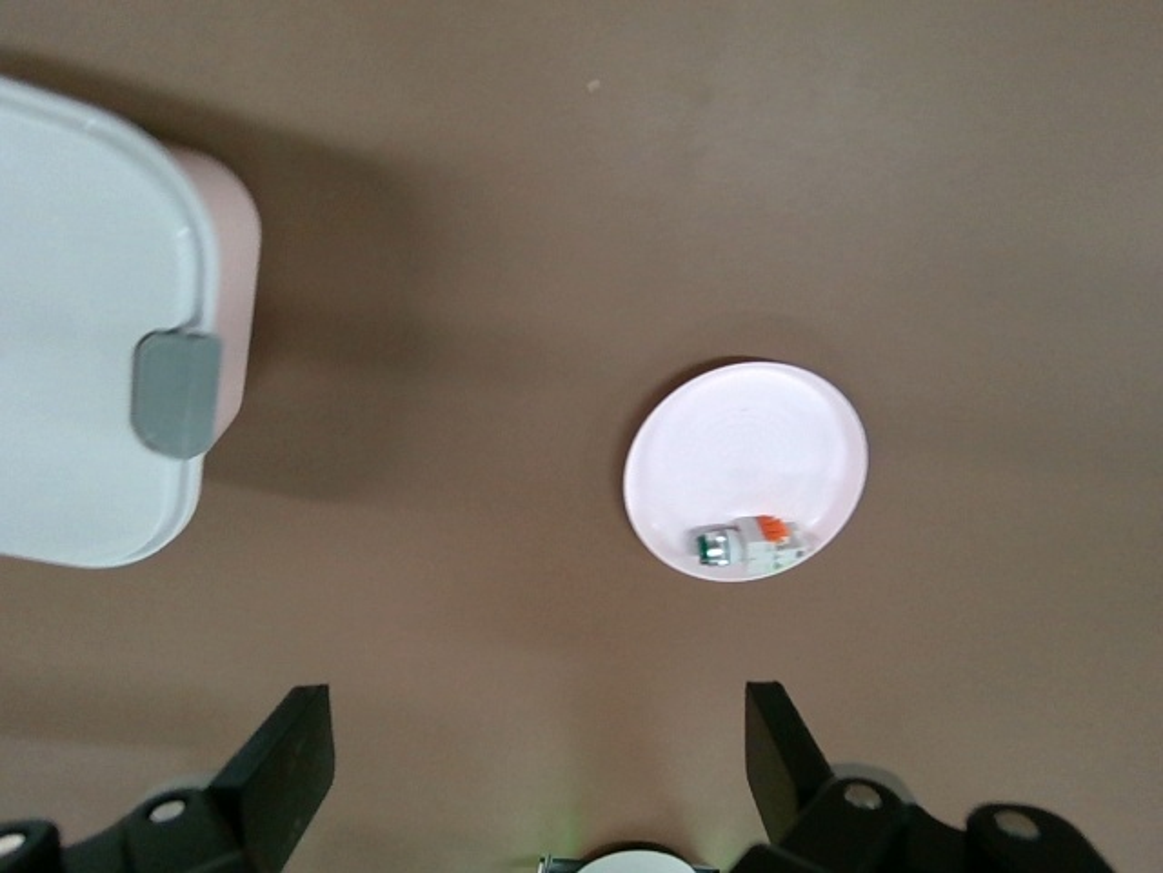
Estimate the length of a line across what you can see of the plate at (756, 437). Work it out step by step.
Actual size ≈ 18.5 cm
Edge pixels: (626, 471), (865, 471)
Apparent size = 865 - 626 = 239 px
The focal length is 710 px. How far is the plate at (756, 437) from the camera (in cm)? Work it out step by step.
Distance from the camera = focal length * actual size / apparent size = 710 * 18.5 / 239 = 55.0 cm
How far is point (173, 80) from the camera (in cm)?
43.1
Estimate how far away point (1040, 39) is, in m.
0.443
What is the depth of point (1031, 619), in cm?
61.9
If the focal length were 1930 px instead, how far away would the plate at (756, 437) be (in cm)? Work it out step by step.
Distance from the camera = focal length * actual size / apparent size = 1930 * 18.5 / 239 = 149.4 cm
